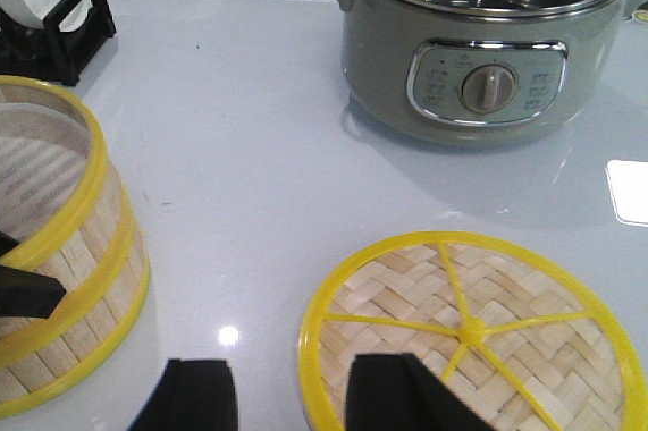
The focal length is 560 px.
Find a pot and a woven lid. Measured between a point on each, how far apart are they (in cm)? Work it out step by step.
Pot: at (468, 65), depth ≈ 43.7 cm
Woven lid: at (520, 340), depth ≈ 35.8 cm
Gap across the image ≈ 20.1 cm
Depth gap = 43.7 − 35.8 = 7.9 cm
Distance = √(gap across the image² + depth gap²) = √(20.1² + 7.9²) = 21.6 cm
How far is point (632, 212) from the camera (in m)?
0.470
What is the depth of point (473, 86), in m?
0.446
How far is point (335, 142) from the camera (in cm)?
54.8
